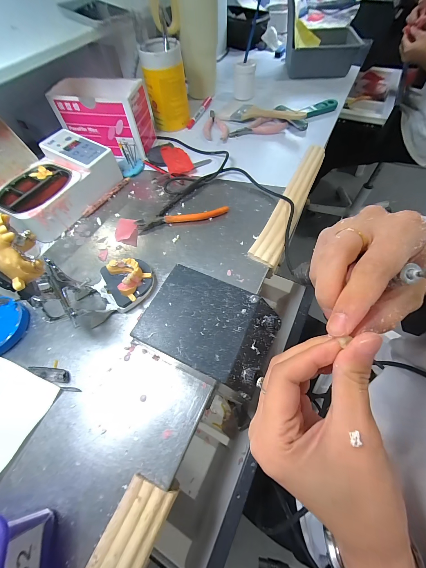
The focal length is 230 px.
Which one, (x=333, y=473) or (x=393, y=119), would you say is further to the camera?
(x=393, y=119)

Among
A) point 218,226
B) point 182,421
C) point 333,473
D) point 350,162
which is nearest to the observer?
point 333,473

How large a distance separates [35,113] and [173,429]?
0.618 metres

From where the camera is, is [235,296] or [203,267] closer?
[235,296]

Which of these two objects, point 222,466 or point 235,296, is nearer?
point 235,296

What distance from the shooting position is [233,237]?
13.96 inches

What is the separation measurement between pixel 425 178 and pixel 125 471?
2340 millimetres

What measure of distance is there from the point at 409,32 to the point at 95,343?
1.288m

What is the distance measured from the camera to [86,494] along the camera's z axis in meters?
0.208

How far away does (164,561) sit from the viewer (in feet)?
0.924

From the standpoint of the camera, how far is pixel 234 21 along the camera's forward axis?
2.172 ft

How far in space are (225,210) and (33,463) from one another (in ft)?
1.270

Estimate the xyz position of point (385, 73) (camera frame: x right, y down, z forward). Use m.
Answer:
(0.693, -0.844, 0.908)

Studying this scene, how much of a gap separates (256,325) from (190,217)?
23.7 centimetres

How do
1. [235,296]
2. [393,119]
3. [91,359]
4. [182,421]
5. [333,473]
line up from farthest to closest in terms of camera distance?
1. [393,119]
2. [91,359]
3. [182,421]
4. [235,296]
5. [333,473]

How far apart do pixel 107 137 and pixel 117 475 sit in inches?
20.71

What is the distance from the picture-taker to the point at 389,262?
127 millimetres

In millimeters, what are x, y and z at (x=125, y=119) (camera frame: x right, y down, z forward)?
(-156, -292, 401)

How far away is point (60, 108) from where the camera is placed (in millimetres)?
403

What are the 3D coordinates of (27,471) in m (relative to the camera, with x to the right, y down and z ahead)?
(-0.177, 0.179, 0.216)

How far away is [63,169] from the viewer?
1.221 feet

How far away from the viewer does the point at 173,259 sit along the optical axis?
0.338 metres

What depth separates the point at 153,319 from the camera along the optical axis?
0.658 feet
